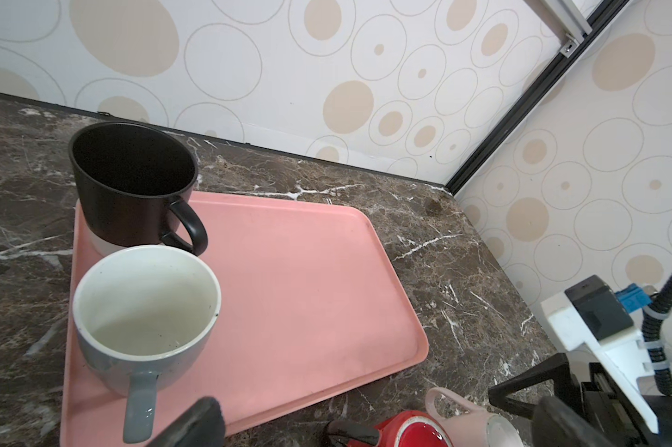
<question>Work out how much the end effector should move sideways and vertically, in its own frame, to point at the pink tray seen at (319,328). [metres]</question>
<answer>Left 0.069 m, down 0.176 m.</answer>
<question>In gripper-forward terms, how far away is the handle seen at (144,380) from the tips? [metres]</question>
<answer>0.070 m.</answer>
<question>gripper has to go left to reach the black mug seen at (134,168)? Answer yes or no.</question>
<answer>Yes.</answer>
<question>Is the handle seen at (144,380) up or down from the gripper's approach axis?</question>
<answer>Down.</answer>
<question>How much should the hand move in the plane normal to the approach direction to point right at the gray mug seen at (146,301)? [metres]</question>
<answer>Left 0.188 m, down 0.070 m.</answer>
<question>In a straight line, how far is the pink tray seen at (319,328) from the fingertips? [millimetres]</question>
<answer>298 mm.</answer>
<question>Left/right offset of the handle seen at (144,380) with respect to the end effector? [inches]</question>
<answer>Left 5.6 in.</answer>
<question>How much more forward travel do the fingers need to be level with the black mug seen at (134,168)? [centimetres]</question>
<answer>23.6 cm.</answer>
